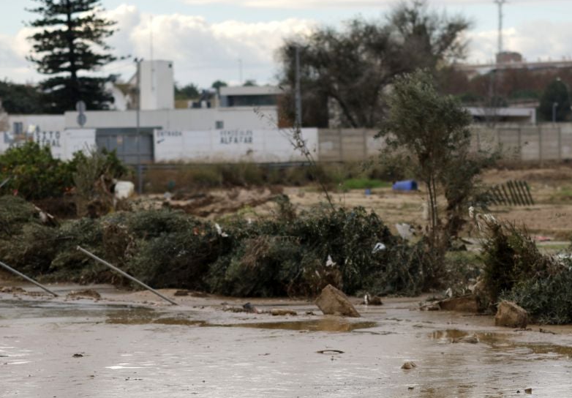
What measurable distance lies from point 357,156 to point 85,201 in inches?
1445

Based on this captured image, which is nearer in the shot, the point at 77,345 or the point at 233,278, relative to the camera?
the point at 77,345

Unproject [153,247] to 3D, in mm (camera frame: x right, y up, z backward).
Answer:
(-2056, -772, -22346)

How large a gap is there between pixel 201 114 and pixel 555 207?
3477 centimetres

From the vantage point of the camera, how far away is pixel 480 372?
12.8m

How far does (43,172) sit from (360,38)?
5148 cm

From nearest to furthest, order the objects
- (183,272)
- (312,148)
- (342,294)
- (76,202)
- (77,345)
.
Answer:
1. (77,345)
2. (342,294)
3. (183,272)
4. (76,202)
5. (312,148)

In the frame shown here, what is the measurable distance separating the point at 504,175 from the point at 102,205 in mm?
31083

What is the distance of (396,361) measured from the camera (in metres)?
13.7

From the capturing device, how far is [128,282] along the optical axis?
23.1 m

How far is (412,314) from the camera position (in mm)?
18073

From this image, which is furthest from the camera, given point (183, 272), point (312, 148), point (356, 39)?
point (356, 39)

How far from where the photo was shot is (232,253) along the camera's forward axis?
21.5 m

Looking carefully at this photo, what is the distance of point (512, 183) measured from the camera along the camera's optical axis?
1712 inches

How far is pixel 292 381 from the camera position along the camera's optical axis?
40.7ft

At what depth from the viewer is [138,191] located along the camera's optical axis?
44.9m

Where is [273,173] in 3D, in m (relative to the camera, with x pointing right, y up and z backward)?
(-0.44, 0.90, -51.18)

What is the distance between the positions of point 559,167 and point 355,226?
41796mm

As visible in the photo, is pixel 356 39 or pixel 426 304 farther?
pixel 356 39

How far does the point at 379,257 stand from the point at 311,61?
59116 millimetres

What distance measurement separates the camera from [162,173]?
4949 centimetres

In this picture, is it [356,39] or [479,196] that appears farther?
[356,39]

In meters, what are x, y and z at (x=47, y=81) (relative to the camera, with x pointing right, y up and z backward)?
(-12.21, 6.00, -75.07)
